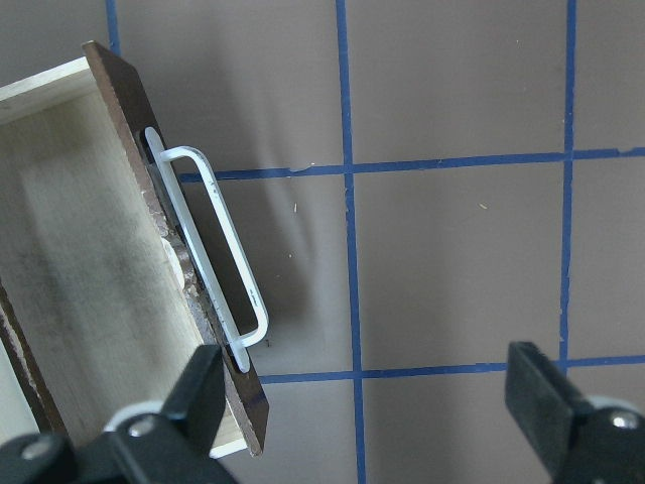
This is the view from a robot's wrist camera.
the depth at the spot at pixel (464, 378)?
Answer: It's about 0.540 meters away.
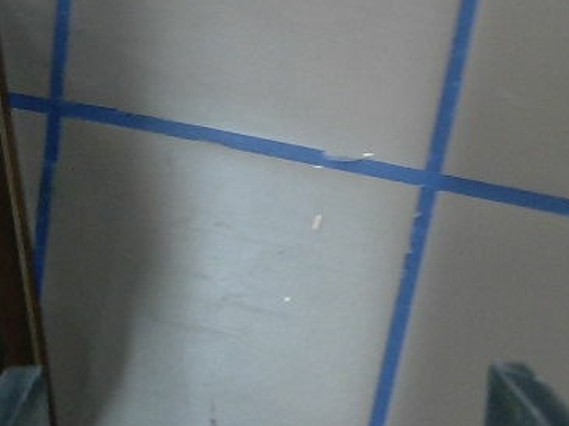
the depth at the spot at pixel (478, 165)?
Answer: It's about 0.428 meters away.
